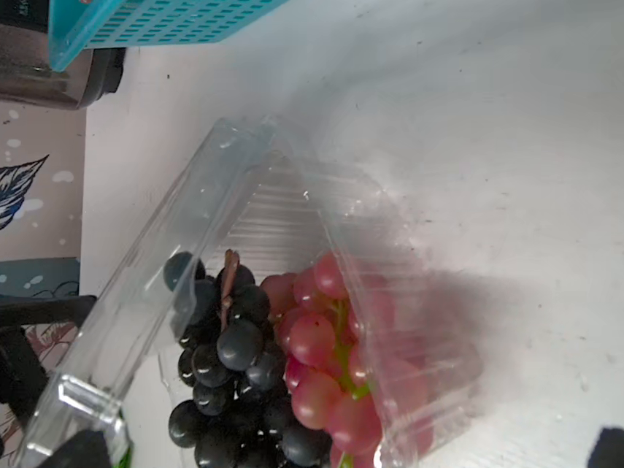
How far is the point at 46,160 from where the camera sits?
2.481ft

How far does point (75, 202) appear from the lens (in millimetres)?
782

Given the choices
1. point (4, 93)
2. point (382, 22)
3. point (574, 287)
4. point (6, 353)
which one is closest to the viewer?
point (574, 287)

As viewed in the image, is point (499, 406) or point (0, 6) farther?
point (0, 6)

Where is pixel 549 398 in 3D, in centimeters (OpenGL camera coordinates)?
(7.9, -5.0, -16.3)

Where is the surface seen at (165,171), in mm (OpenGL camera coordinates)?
(-131, 55, -455)

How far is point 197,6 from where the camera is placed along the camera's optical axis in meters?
0.261

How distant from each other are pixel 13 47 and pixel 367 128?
1.420 feet

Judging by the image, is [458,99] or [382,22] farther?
[382,22]

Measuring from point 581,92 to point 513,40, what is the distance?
3.2 cm

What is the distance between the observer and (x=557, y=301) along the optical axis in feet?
0.519

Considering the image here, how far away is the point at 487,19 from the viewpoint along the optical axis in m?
0.174

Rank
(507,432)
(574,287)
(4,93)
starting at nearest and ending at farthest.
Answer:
(574,287)
(507,432)
(4,93)

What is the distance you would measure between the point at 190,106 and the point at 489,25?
0.938 ft

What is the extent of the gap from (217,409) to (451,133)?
0.491 feet

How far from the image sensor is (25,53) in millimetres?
500

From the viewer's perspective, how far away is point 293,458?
0.210m

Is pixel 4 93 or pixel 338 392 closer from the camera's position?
pixel 338 392

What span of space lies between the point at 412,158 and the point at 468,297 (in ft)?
0.193

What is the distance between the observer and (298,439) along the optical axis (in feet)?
0.680

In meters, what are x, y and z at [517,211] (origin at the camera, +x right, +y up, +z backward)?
(0.073, 0.008, -0.168)

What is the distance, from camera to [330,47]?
0.251 m

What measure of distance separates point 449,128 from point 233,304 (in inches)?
4.54
